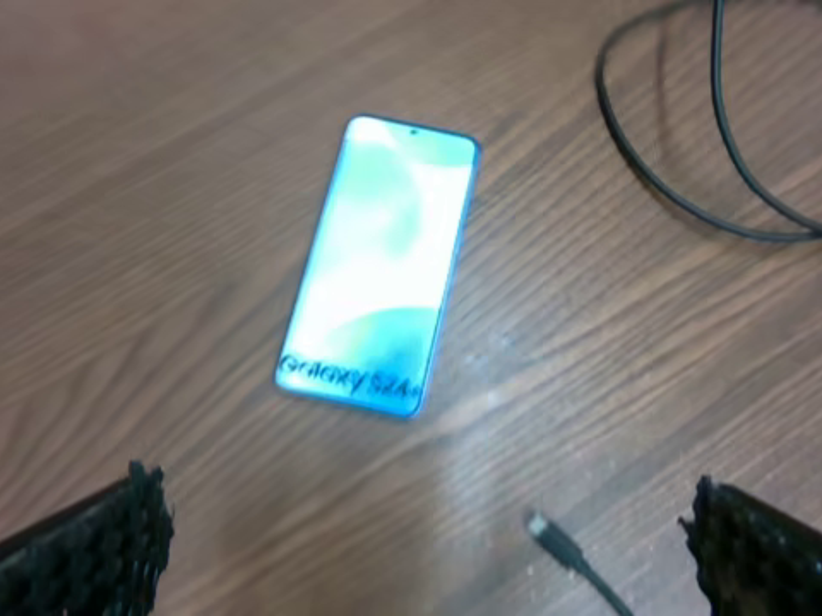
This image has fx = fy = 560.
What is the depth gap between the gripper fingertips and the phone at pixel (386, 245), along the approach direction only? 208 mm
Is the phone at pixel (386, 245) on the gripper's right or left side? left
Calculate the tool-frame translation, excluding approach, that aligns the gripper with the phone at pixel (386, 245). left by 25 mm, down by 27 mm
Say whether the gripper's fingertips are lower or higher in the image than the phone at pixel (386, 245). lower
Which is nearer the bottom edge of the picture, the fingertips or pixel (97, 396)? the fingertips
